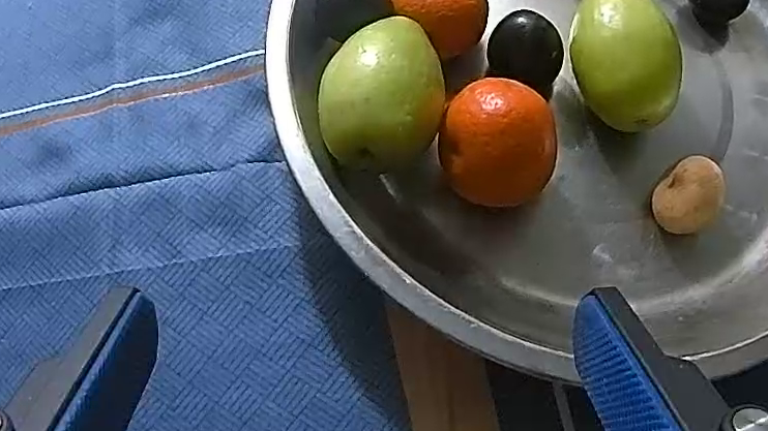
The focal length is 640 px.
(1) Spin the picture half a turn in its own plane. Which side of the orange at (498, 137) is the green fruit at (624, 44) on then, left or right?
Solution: left
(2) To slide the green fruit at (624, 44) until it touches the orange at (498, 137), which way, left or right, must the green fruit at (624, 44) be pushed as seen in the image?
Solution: left
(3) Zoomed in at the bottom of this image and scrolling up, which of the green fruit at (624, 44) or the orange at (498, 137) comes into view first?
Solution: the orange
